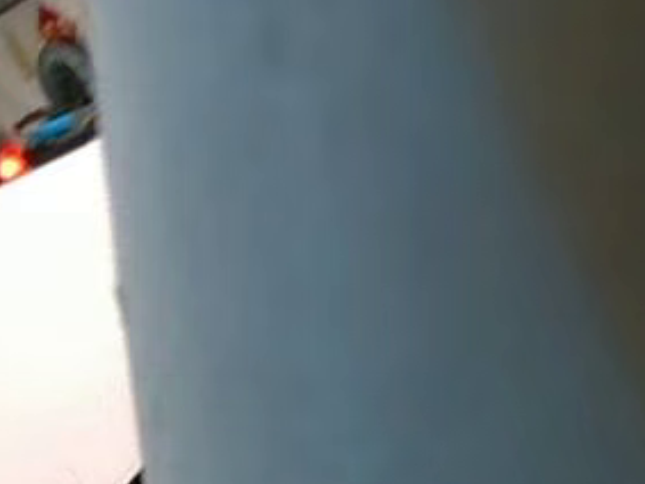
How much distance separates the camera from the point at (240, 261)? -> 0.05 metres.
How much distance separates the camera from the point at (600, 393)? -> 0.05 metres.
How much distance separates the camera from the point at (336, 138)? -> 0.05 metres.
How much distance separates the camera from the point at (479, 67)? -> 0.04 metres.
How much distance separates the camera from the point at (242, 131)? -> 0.05 metres.
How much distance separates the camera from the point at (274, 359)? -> 0.05 metres.
